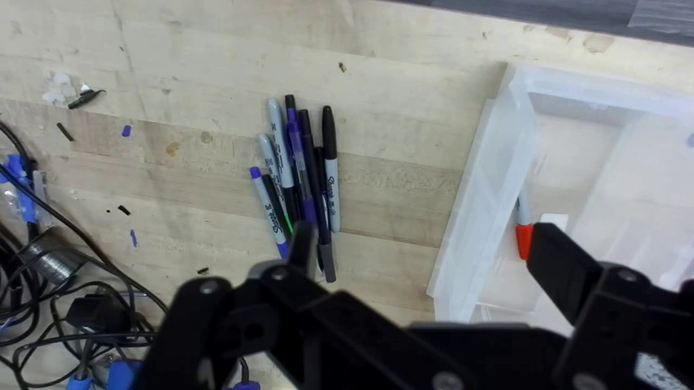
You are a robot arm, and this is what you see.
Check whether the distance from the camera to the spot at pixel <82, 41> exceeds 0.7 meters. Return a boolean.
false
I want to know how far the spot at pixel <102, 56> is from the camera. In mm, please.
367
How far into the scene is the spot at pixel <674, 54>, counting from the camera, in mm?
321
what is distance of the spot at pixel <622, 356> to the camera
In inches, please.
3.0
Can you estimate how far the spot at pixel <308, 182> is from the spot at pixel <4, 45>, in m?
0.310
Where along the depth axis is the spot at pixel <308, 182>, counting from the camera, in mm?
384
